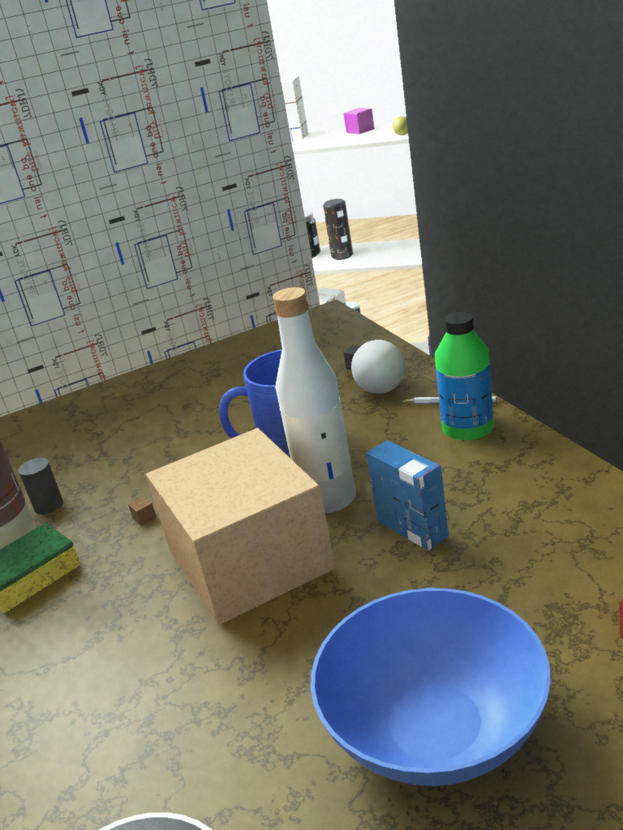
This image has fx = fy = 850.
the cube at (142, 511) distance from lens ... 90.5 centimeters
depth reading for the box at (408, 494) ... 78.2 centimeters
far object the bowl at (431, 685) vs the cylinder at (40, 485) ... The cylinder
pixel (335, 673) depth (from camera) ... 64.1 centimeters
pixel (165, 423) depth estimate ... 109.8 centimeters
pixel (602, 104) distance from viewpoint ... 93.3 centimeters
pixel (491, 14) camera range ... 104.4 centimeters
